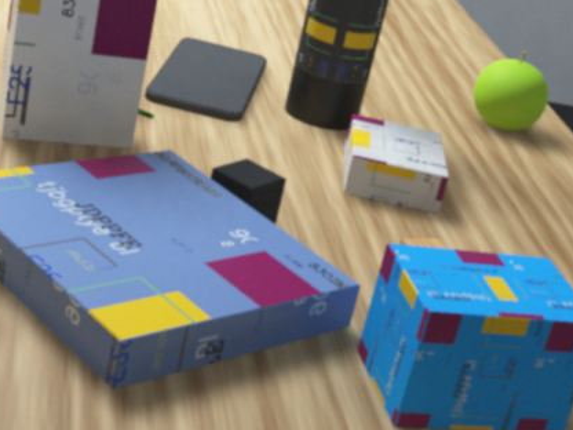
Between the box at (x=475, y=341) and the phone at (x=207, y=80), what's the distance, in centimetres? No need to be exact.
45
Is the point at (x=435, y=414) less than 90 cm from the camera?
yes
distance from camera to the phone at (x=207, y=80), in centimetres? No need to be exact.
100
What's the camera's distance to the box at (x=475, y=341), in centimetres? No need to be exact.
61
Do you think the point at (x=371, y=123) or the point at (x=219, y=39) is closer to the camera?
point at (x=371, y=123)
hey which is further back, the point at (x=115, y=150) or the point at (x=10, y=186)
point at (x=115, y=150)
